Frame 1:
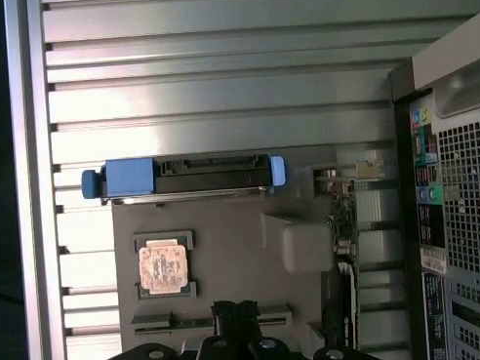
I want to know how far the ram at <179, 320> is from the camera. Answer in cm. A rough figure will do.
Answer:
36 centimetres
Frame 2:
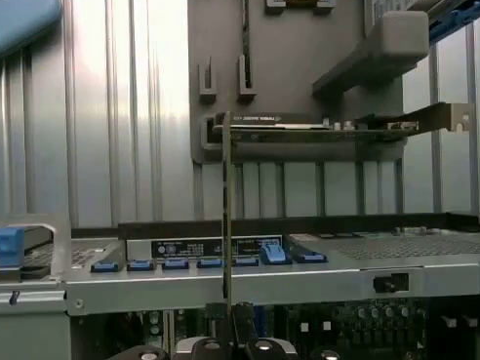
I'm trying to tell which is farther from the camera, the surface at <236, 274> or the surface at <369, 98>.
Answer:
the surface at <369, 98>
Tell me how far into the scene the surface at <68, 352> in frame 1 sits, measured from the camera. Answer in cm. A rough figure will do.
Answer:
36 centimetres
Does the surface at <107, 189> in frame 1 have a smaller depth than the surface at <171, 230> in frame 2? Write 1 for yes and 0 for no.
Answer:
1
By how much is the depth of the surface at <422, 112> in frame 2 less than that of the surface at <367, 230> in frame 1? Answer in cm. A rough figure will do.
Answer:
9 centimetres
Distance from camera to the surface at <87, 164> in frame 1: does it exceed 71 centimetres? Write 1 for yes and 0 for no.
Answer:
0
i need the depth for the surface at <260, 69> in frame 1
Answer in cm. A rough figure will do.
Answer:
38 centimetres
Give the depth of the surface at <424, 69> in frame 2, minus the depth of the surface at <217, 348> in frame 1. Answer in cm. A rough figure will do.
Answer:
30 centimetres
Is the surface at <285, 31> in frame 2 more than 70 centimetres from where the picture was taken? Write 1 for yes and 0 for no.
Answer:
0
